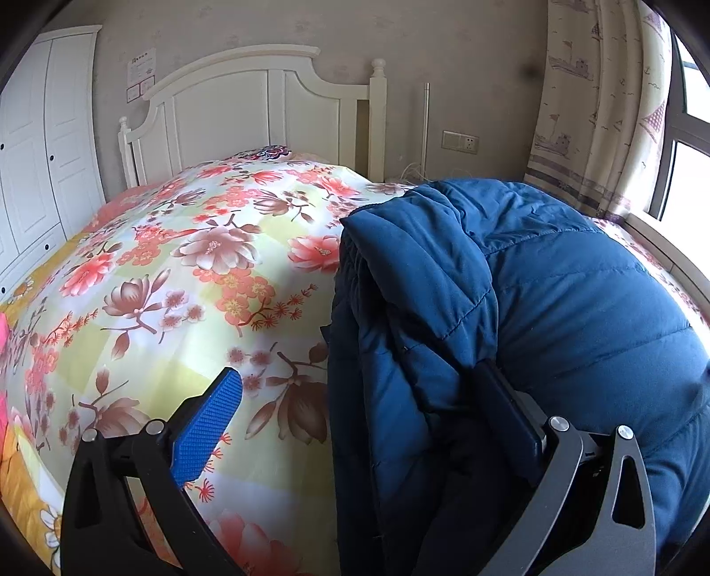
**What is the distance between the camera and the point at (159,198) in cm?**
I'd say 35.9 cm.

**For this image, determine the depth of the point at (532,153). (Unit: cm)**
Looks like 87.9 cm.

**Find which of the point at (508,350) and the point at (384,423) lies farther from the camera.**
That would be the point at (508,350).

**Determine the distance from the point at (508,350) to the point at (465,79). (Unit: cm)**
approx 134.4 cm

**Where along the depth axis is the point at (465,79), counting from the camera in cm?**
90.1 cm or so.

